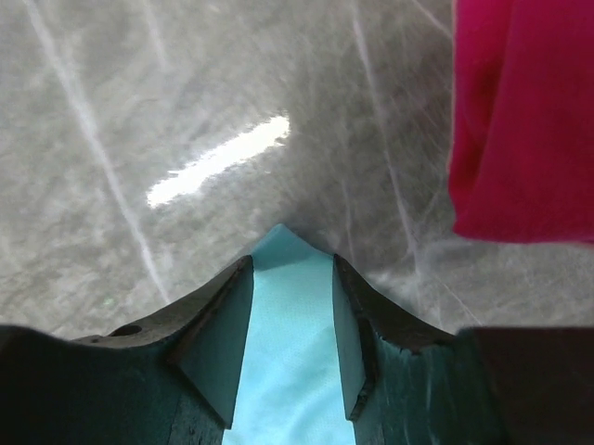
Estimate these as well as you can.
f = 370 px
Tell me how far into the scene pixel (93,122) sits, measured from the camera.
14.5 centimetres.

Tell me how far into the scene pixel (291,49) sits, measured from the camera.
12.2 centimetres.

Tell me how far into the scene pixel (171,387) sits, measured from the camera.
6.3 centimetres.

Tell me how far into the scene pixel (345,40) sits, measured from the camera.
11.8 centimetres.

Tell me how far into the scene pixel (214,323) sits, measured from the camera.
9.1 centimetres.

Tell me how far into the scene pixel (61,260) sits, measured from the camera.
17.9 centimetres.

